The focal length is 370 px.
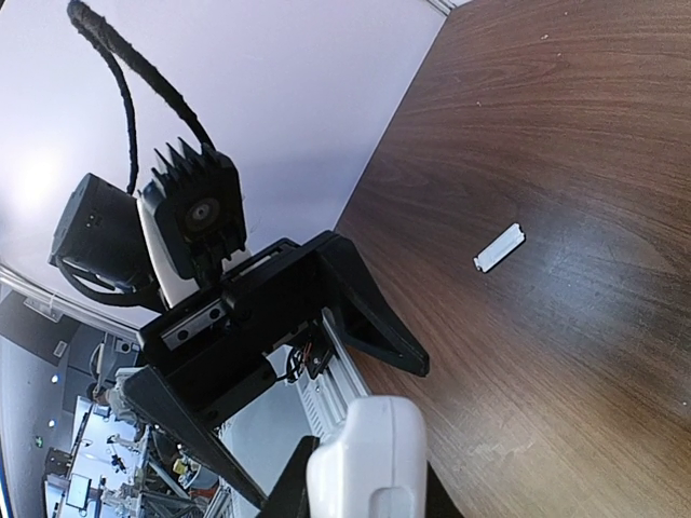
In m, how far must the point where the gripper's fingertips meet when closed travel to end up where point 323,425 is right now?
0.448

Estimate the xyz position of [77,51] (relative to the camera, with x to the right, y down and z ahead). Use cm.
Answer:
(-55.8, -42.0, 51.9)

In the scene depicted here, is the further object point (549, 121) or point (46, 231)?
point (46, 231)

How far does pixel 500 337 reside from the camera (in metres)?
0.310

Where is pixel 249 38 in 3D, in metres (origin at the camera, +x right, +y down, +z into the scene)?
(-0.204, -0.443, 0.633)

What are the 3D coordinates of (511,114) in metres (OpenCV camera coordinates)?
(0.199, -0.176, 0.402)

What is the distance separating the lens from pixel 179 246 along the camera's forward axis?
13.5 cm

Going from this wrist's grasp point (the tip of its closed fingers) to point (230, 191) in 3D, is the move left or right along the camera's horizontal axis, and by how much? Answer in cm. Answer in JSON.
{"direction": "left", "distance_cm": 4.9}

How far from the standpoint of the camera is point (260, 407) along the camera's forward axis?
0.732 meters

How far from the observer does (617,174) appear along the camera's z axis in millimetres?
253

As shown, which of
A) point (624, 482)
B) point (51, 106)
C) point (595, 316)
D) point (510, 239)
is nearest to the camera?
point (624, 482)

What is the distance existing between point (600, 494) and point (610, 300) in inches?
5.62

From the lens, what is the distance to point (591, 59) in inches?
12.06

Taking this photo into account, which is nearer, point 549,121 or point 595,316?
point 595,316

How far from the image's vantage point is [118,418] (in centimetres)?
335.3

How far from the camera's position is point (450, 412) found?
321mm

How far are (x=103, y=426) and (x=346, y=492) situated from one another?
4619mm

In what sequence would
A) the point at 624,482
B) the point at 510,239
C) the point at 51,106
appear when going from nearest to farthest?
the point at 624,482
the point at 510,239
the point at 51,106

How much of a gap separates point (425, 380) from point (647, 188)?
0.285 meters

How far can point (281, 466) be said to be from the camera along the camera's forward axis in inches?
21.80

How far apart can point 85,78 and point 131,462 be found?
396.1cm

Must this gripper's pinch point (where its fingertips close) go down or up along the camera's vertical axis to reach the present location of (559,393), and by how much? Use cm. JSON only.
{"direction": "down", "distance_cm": 5.0}

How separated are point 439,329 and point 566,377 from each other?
0.161 m

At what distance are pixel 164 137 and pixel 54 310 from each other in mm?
547

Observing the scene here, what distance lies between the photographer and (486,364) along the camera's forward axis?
0.312 m

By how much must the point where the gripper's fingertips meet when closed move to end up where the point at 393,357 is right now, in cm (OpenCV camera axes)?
(2.0, -0.4, 8.6)

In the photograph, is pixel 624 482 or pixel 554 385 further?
pixel 554 385
